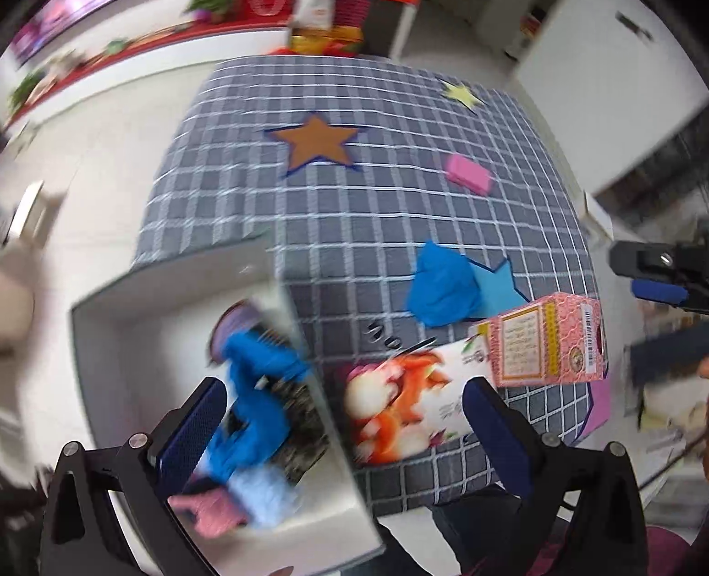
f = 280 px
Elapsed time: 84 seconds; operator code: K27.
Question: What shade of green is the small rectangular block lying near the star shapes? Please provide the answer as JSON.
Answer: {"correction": "The small block is not green.", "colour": "pink"}

Question: How long would a straight line from the blue cloth seen at (254, 412) to the white box seen at (122, 326) be? Give it in meters. Just the number.
Answer: 0.203

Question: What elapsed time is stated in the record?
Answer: 84 seconds

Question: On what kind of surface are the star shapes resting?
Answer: They are resting on a dark grey surface with a pale checked pattern.

Question: How much depth separates the blue cloth seen at (254, 412) from the checked worktop seen at (351, 215)? Give it in meters. Just the number.
Answer: 0.164

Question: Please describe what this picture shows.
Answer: The picture shows a dark two-fingered gripper above an open box containing crumpled items, with star shapes, a blue cloth and printed packaging lying nearby.

